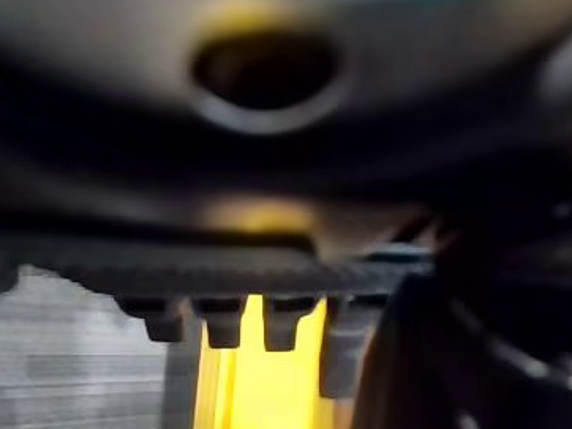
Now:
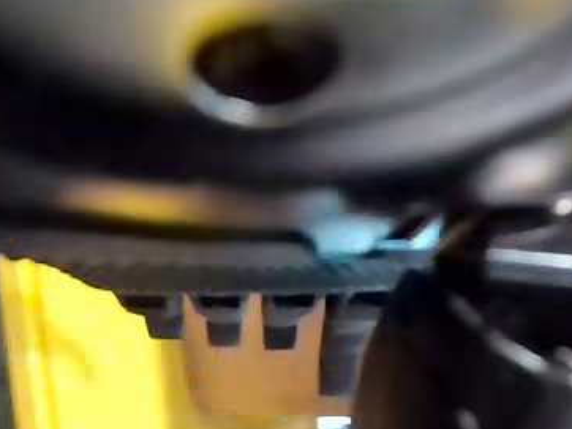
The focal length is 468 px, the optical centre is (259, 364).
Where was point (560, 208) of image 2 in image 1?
moved
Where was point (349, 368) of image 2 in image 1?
on the gripper
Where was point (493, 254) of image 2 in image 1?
moved
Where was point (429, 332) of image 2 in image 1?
on the gripper
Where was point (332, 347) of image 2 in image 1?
on the gripper
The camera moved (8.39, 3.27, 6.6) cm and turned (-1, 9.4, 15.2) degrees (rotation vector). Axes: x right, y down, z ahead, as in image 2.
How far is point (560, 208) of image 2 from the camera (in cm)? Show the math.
In image 1: it moved, so can't triangulate
Depth by eye ≈ 5.4 cm
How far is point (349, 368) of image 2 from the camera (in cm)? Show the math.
In image 1: it moves with the camera, so can't triangulate
Depth by eye ≈ 14.7 cm
